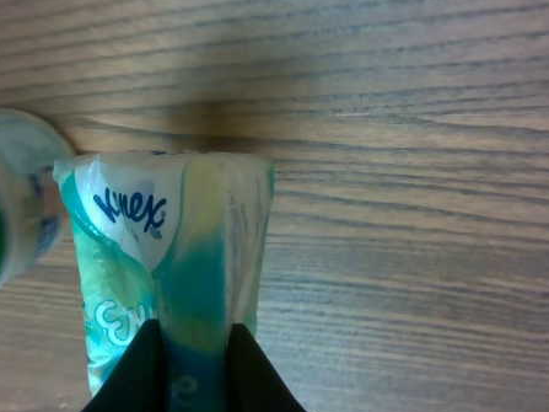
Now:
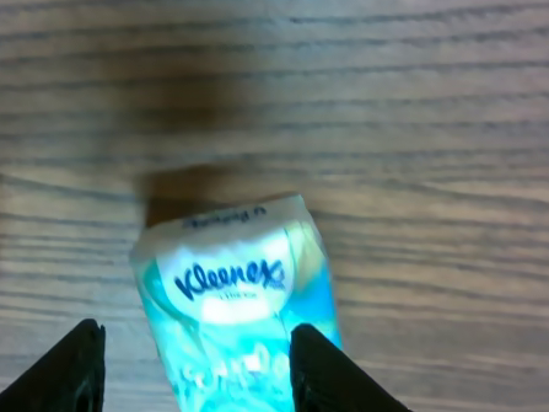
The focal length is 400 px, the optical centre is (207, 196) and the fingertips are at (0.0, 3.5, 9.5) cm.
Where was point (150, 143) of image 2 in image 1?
[201, 93]
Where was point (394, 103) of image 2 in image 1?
[390, 51]
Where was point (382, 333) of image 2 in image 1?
[398, 253]
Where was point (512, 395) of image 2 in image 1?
[533, 320]
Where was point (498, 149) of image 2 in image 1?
[485, 84]
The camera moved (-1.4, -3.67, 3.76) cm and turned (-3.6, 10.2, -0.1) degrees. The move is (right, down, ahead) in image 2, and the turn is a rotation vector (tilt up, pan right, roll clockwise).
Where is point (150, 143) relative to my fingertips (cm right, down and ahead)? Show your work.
Same point in image 1: (201, 93)
Lens distortion: small
With the camera's turn undone = (201, 93) rotated by (3.6, -10.2, 0.1) degrees = (128, 63)
Parallax in y = 63 - 143 = -80 px
Pixels from centre = 63 - 196 = -133 px
Depth = (focal length * move down - pixels from centre * move ahead) / parallax = (400 * (-3.67) - (-133) * 3.76) / (-80) = (-1468 - (-500.08)) / (-80) = -967.92 / (-80) = 12.1 cm
Right of the camera = (x - centre x) * depth / focal length = (150 - 207) * 12.1 / 400 = -1.7 cm
Down from the camera = (y - centre y) * depth / focal length = (143 - 196) * 12.1 / 400 = -1.6 cm
From the fingertips = (right, down, depth) - fingertips = (-1.7, -1.6, 12.1) - (0.0, 3.5, 9.5) = (-1.7, -5.1, 2.6) cm
Would closing now pinch that exact spot? no
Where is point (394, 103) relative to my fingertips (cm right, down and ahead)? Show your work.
Same point in image 1: (390, 51)
Lens distortion: small
With the camera's turn undone = (390, 51) rotated by (3.6, -10.2, 0.1) degrees = (313, 32)
Parallax in x = 313 - 394 = -81 px
Pixels from centre = 313 - 207 = 106 px
Depth = (focal length * move right - pixels from centre * move ahead) / parallax = (400 * (-1.4) - 106 * 3.76) / (-81) = (-560 - 398.56) / (-81) = -958.56 / (-81) = 11.8 cm
Right of the camera = (x - centre x) * depth / focal length = (394 - 207) * 11.8 / 400 = 5.5 cm
Down from the camera = (y - centre y) * depth / focal length = (103 - 196) * 11.8 / 400 = -2.7 cm
From the fingertips = (right, down, depth) - fingertips = (5.5, -2.7, 11.8) - (0.0, 3.5, 9.5) = (5.5, -6.2, 2.3) cm
Would closing now pinch that exact spot? no
